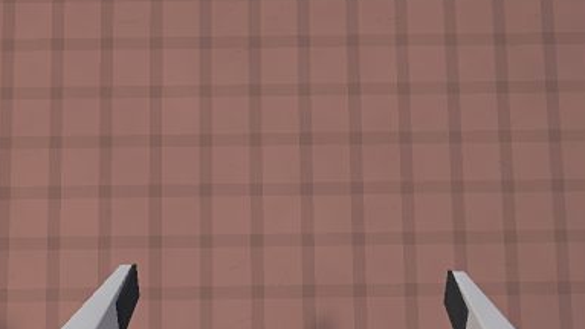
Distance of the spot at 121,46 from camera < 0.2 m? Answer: No
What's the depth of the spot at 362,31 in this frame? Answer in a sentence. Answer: The spot at 362,31 has a depth from the camera of 41.1 cm.
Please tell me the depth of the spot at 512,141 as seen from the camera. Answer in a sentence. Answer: The range from the camera to the spot at 512,141 is 40.8 cm.
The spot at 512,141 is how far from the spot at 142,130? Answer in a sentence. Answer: The direct distance between the spot at 142,130 and the spot at 512,141 works out to 24.6 cm.
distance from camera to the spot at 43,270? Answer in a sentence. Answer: The spot at 43,270 sits 38.5 cm from the camera.
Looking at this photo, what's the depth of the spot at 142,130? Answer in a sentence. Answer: Seen from the camera, the spot at 142,130 lies at a depth of 39.7 cm.
